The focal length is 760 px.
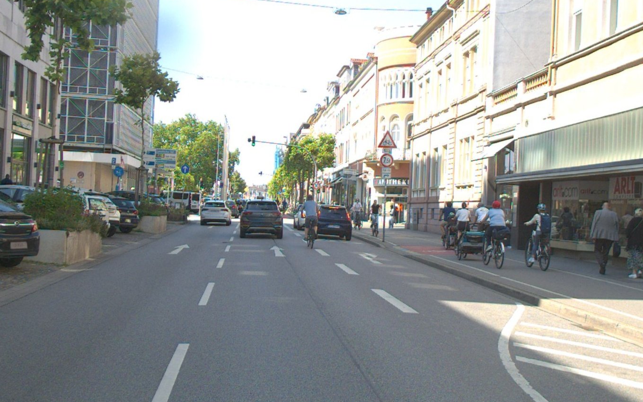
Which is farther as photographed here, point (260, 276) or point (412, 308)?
point (260, 276)

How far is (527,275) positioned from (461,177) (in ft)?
69.1

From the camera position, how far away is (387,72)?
6495 cm

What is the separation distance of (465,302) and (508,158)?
20.7 meters

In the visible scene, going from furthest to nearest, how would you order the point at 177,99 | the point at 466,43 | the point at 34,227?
the point at 466,43, the point at 177,99, the point at 34,227

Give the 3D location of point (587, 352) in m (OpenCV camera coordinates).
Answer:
(3.12, 1.70, 9.06)

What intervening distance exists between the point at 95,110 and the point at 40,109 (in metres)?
23.4

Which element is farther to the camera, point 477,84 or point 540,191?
point 477,84

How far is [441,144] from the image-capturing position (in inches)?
1716

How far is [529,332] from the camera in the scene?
1026 centimetres

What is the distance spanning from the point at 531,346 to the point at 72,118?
6400 cm

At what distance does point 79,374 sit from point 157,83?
95.5 ft

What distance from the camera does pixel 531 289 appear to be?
49.8 ft

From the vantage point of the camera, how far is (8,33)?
38896 mm

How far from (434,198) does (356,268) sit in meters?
26.2

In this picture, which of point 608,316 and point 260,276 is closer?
point 608,316

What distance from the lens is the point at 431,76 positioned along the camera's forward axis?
152ft

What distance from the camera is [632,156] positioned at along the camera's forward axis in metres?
21.1

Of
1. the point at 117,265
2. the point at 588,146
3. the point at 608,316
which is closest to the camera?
the point at 608,316

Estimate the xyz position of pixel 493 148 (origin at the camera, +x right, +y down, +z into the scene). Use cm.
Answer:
(733, -215, 3285)

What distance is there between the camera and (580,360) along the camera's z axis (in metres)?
8.53

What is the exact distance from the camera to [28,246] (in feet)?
48.0

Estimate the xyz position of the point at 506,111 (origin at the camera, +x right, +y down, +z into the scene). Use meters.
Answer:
(7.82, -3.63, 32.57)
